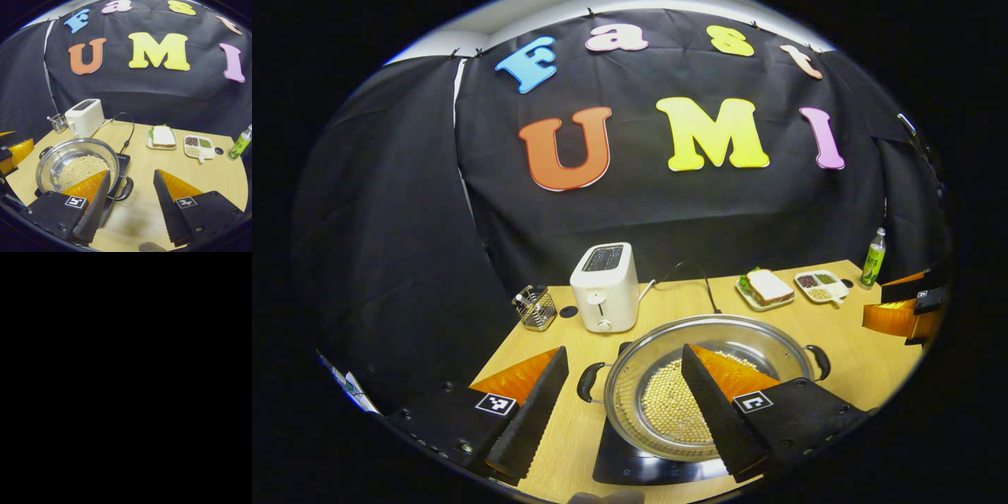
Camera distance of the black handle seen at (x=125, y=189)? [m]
About 0.220 m
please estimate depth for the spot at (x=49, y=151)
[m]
About 0.294 m
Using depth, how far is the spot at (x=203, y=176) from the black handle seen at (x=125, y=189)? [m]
About 0.314 m
